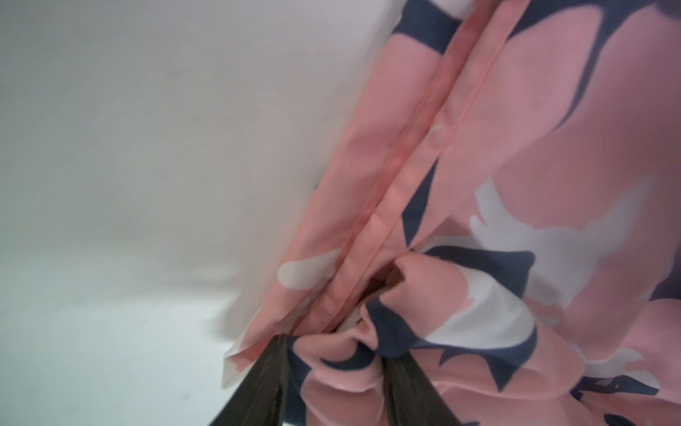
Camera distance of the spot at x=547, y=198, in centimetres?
Close to 9.3 cm.

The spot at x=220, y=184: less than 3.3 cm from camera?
No.

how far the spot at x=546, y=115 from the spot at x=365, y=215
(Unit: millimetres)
Straight line: 62 mm.

